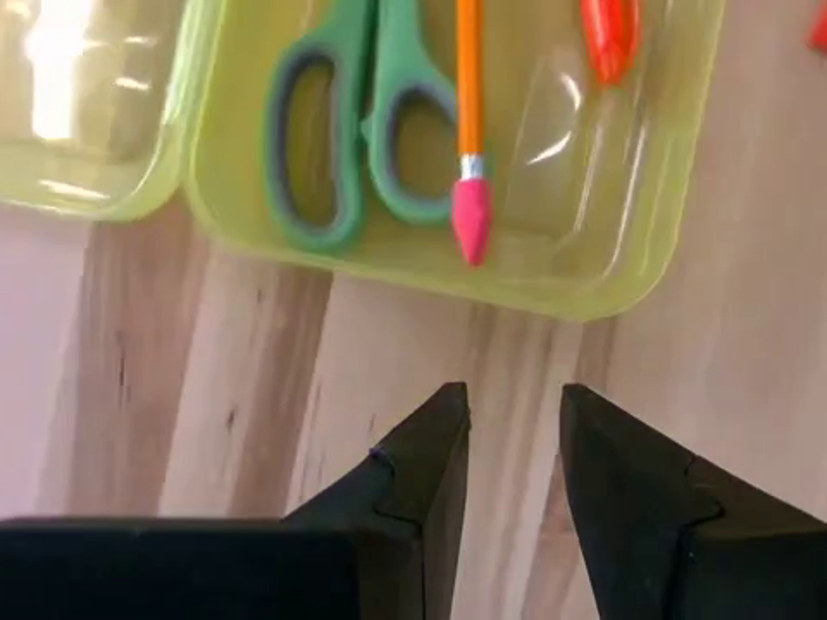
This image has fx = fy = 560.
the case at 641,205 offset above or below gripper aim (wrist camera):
Up: 1.0 inches
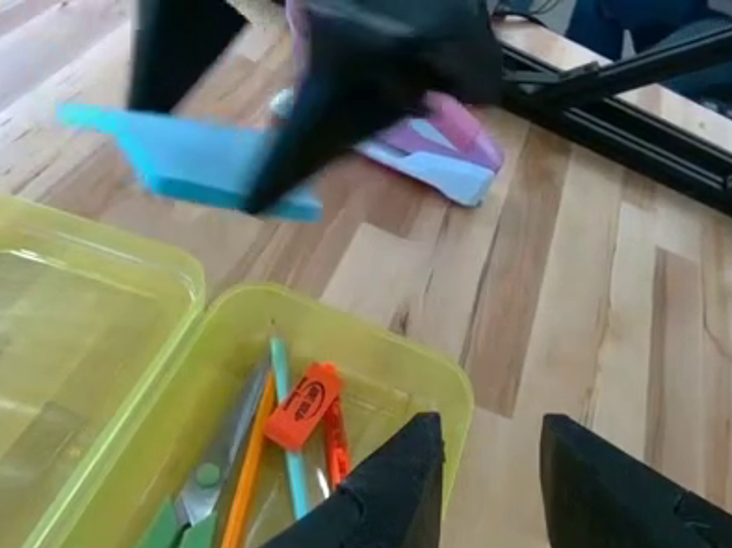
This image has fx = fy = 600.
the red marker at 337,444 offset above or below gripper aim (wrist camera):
Down: 3.8 inches
